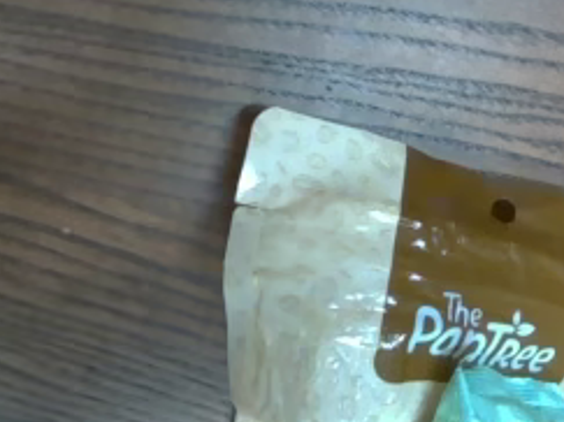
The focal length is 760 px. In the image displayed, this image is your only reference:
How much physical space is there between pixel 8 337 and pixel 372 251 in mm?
111

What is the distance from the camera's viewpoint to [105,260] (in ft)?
0.732

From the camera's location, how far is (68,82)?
0.214 metres

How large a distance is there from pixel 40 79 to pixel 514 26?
0.452 ft

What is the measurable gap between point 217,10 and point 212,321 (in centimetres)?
9.1

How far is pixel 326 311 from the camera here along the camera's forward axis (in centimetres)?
19.6

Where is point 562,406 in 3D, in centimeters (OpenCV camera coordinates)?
(8.1, 5.7, 21.4)

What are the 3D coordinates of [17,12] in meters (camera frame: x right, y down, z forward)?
(-0.072, -0.054, 0.209)

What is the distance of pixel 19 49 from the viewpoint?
21.1 centimetres

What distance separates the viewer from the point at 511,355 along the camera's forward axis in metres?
0.210

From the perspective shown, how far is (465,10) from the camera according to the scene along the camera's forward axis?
0.730 feet

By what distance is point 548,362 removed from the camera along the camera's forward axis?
0.707ft

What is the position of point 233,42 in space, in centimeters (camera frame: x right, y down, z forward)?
(-1.4, -4.7, 21.7)

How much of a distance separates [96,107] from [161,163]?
24 mm

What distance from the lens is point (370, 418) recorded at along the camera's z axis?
0.640ft

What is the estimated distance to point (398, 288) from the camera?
19.8 cm

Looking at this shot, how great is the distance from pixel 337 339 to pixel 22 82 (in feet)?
0.368

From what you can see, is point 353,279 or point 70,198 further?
point 70,198

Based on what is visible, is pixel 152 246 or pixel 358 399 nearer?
pixel 358 399

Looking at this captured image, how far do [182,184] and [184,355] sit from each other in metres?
0.053

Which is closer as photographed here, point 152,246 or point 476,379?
point 476,379
